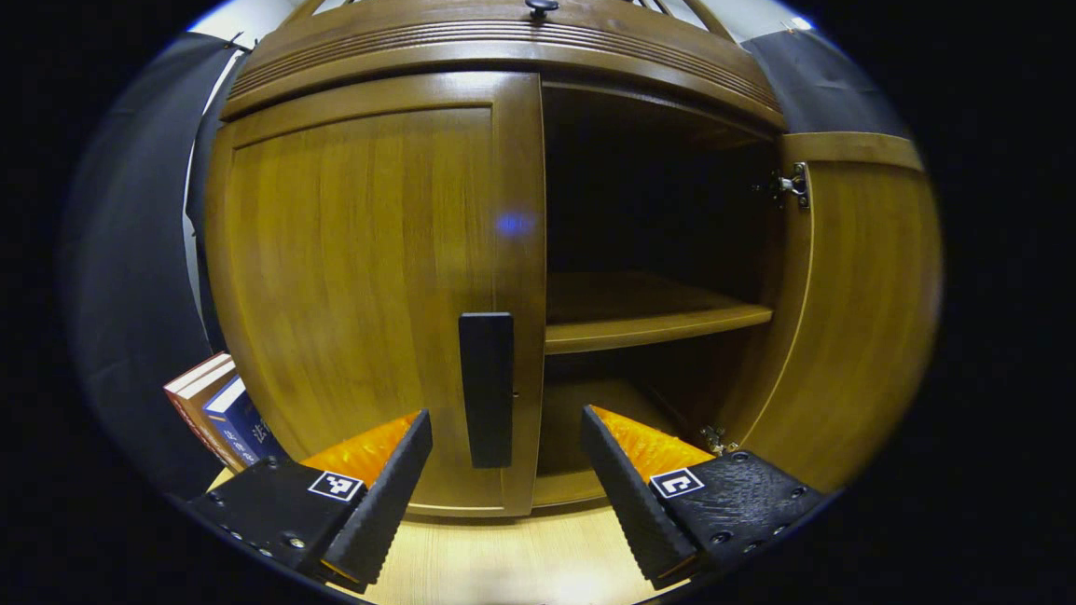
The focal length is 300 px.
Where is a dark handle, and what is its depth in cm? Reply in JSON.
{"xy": [483, 328], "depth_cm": 17.5}
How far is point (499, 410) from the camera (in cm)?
19.1
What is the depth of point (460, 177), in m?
0.17
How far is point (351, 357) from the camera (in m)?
0.19
